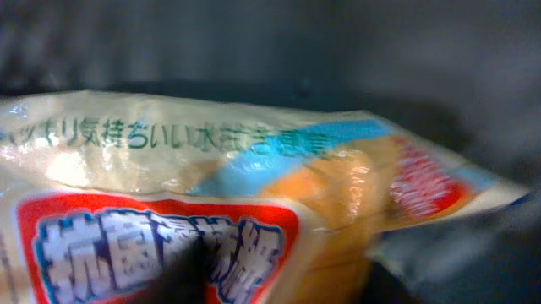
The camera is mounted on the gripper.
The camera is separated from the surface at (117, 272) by 8.3 centimetres.
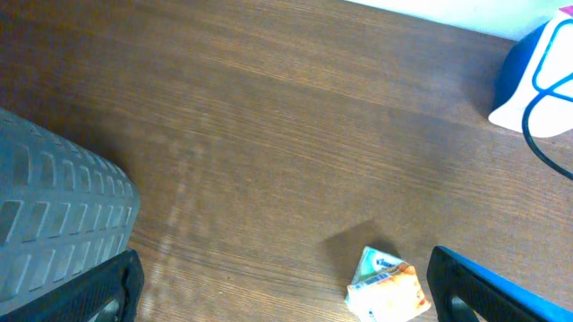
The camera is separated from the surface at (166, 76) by 41.9 centimetres.
